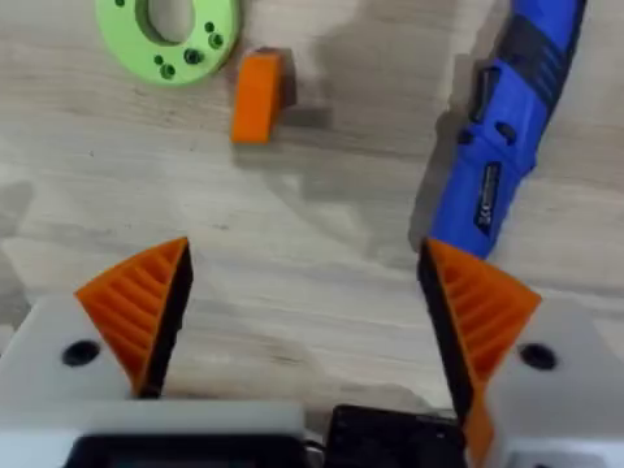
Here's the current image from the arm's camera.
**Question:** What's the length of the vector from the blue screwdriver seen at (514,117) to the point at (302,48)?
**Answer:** roughly 14.3 cm

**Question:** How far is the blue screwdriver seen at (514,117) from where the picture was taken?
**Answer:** roughly 29.7 cm

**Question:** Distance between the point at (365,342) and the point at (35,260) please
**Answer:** roughly 29.2 cm

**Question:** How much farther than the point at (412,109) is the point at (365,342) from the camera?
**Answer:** roughly 9.1 cm

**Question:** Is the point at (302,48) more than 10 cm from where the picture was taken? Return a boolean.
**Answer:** true

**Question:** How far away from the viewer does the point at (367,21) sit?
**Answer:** roughly 31.0 cm

